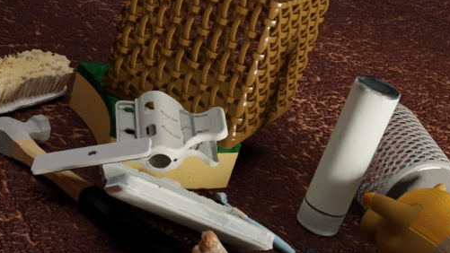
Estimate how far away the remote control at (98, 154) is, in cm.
100.7
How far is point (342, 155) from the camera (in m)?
1.119
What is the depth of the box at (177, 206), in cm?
102.8
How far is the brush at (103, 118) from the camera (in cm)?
123.5
